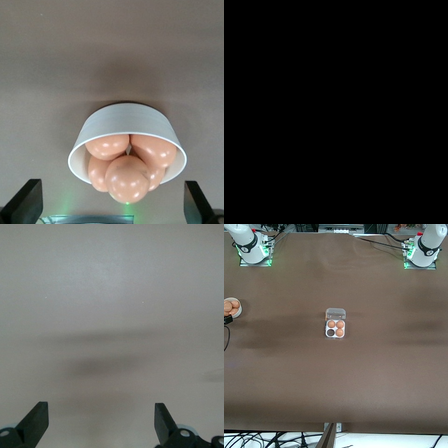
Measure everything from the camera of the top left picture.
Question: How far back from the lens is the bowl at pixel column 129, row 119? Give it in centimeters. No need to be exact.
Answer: It's 21 centimeters away.

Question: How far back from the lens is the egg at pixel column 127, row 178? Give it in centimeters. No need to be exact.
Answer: It's 21 centimeters away.

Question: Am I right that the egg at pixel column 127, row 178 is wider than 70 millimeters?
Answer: No.

